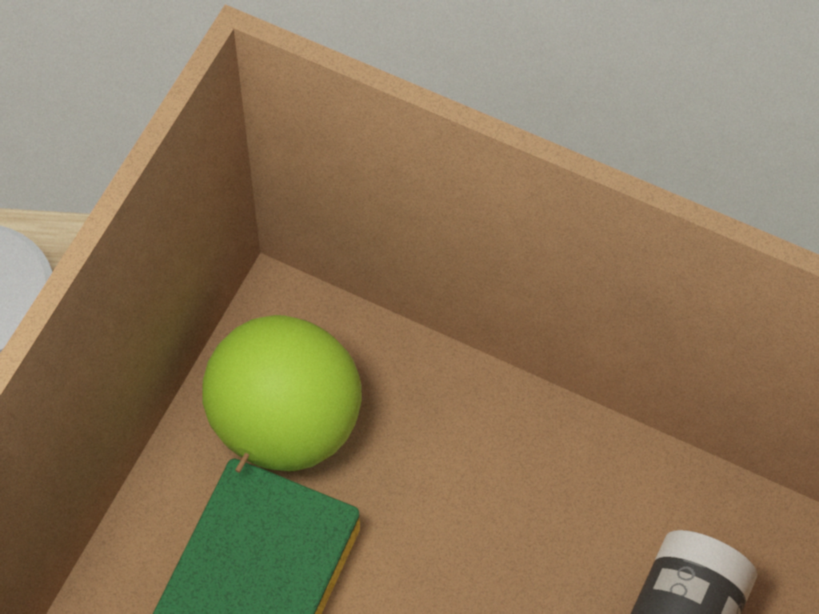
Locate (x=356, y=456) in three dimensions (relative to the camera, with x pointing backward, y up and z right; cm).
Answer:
(-103.2, -7.8, -2.8)

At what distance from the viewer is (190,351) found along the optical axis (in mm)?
1037

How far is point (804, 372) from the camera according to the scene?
2.998 feet

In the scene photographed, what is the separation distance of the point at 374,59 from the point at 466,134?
675mm

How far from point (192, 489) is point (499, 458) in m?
0.160

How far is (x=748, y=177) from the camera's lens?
1.660m

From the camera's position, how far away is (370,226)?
3.261ft

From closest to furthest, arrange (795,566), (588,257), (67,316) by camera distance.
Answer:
1. (67,316)
2. (588,257)
3. (795,566)

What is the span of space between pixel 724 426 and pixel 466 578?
15.1 centimetres

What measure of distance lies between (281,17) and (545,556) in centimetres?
61.8

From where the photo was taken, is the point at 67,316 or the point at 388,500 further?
the point at 388,500

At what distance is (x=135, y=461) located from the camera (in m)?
1.027

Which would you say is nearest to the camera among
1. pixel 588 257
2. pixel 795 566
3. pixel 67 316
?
pixel 67 316

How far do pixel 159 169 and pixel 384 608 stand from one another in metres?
0.264

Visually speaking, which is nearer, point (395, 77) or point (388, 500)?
point (395, 77)

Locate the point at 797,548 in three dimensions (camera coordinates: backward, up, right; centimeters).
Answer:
(-101.2, -12.3, 19.8)

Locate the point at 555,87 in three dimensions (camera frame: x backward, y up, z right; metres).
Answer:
(-1.555, 0.173, 0.115)

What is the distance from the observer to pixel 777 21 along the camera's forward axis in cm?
145.7

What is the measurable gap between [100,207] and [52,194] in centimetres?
93.8

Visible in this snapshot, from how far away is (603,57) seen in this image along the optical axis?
1514mm

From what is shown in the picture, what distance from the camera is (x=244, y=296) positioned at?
107.2 centimetres

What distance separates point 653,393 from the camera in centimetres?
100.6
